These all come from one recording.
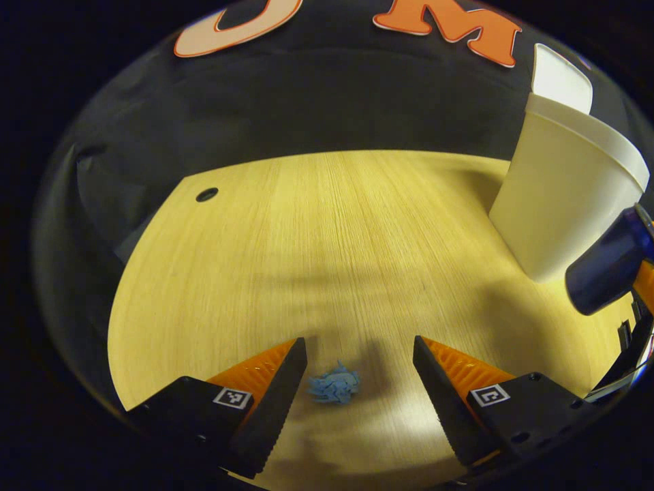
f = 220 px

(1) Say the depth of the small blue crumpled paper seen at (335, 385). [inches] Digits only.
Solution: 4.9
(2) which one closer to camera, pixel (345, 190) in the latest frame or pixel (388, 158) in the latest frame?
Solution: pixel (345, 190) in the latest frame
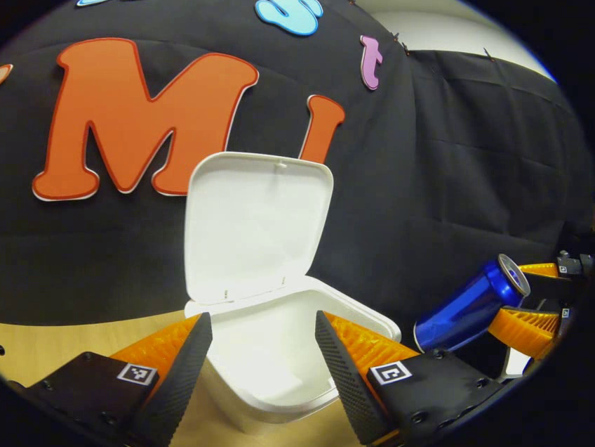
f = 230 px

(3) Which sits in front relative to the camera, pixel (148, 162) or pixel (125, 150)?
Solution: pixel (125, 150)
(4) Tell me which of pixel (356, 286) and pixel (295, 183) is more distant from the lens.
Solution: pixel (356, 286)
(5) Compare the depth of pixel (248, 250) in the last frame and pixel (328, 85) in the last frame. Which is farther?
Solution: pixel (328, 85) in the last frame
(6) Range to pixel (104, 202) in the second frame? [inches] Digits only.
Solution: 10.0
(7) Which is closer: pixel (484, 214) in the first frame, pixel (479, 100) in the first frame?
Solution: pixel (484, 214) in the first frame
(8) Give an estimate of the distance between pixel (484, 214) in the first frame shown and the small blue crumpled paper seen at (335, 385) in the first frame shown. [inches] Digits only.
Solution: 11.7
